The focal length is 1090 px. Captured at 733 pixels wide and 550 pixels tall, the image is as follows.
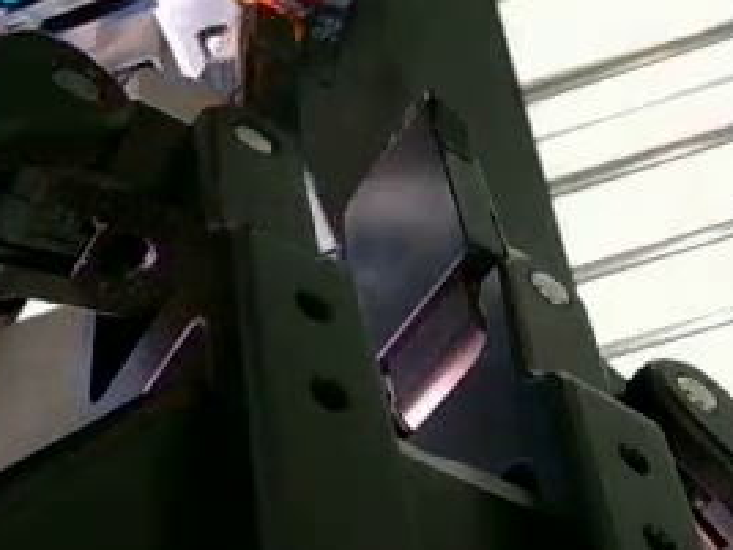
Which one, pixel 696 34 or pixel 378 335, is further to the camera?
pixel 696 34

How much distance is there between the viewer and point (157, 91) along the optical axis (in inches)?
4.72

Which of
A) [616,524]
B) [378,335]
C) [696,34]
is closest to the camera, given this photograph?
[616,524]

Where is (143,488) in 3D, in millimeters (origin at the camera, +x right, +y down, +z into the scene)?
(-16, 15, 77)

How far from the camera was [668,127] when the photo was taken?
380 mm

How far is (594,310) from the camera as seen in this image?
42.0cm

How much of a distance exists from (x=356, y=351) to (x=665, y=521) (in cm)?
2.9

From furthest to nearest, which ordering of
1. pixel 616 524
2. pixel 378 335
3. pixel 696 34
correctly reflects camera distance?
pixel 696 34, pixel 378 335, pixel 616 524

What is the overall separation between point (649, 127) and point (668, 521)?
0.30m

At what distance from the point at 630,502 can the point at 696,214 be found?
0.33 metres

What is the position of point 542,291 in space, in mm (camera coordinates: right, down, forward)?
(20, 2, 126)

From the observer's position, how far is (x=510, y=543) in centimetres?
9.0

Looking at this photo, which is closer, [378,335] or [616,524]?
[616,524]

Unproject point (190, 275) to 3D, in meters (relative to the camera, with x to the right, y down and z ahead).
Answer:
(-0.017, 0.000, 0.103)

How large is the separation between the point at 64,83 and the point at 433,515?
0.06 metres

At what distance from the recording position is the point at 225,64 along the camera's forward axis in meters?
0.17

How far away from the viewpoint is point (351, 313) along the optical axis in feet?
0.31

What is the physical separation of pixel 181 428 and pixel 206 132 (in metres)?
0.04

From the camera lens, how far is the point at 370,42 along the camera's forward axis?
16.3 centimetres

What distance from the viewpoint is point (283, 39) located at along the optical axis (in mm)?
151

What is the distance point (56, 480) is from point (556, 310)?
6.7cm

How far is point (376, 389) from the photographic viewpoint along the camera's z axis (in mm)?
88
